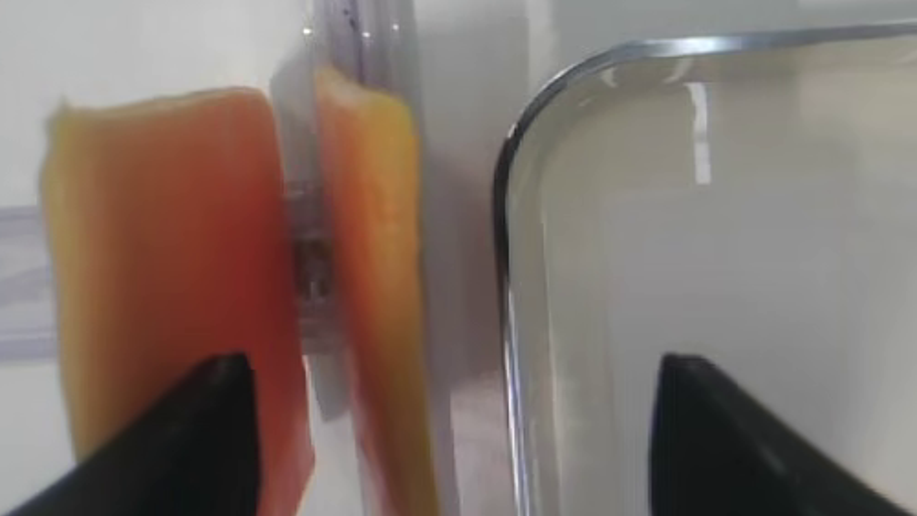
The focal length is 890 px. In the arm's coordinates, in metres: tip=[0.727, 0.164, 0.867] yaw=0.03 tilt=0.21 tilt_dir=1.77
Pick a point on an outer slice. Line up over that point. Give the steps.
Outer slice: at (161, 260)
Where the gripper would land: (454, 390)
Offset right in the image ≈ -0.037 m
Offset up in the image ≈ 0.019 m
Image right, in the arm's axes = (cos(yaw), sin(yaw)) = (cos(0.03), sin(0.03)) = (1.000, 0.030)
Image up, in the arm's axes = (-sin(yaw), cos(yaw)) = (-0.030, 1.000)
Move = offset right × image right + offset up × image up = -0.037 × (1.000, 0.030) + 0.019 × (-0.030, 1.000) = (-0.038, 0.018) m
Target = tip + move = (0.727, 0.164) + (-0.038, 0.018) = (0.689, 0.182) m
Distance to move = √((-0.038)² + 0.018²) = 0.042 m
Lined up to begin with (within 0.02 m)? 0.042 ≥ 0.02, so no
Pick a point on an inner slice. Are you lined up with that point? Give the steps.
Inner slice: at (381, 335)
Where the gripper would land: (454, 390)
Offset right in the image ≈ -0.009 m
Offset up in the image ≈ 0.013 m
Image right, in the arm's axes = (cos(yaw), sin(yaw)) = (cos(0.03), sin(0.03)) = (1.000, 0.030)
Image up, in the arm's axes = (-sin(yaw), cos(yaw)) = (-0.030, 1.000)
Move = offset right × image right + offset up × image up = -0.009 × (1.000, 0.030) + 0.013 × (-0.030, 1.000) = (-0.009, 0.013) m
Target = tip + move = (0.727, 0.164) + (-0.009, 0.013) = (0.718, 0.177) m
Distance to move = √((-0.009)² + 0.013²) = 0.016 m
Lined up (within 0.02 m)? 0.016 < 0.02, so yes
